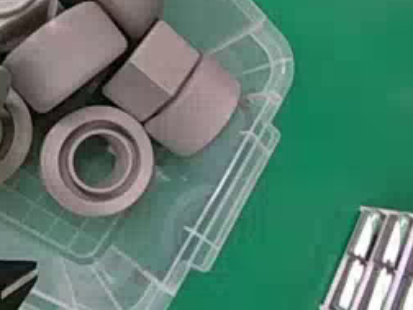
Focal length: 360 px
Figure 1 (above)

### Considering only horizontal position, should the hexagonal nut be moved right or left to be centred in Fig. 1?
right

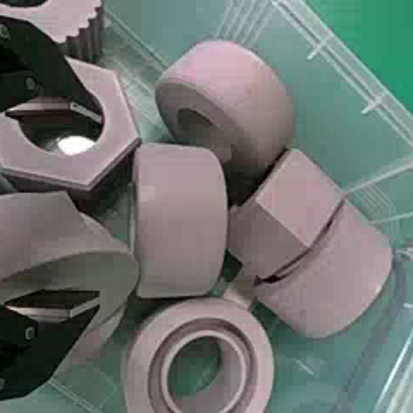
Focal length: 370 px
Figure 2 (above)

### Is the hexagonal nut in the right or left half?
right

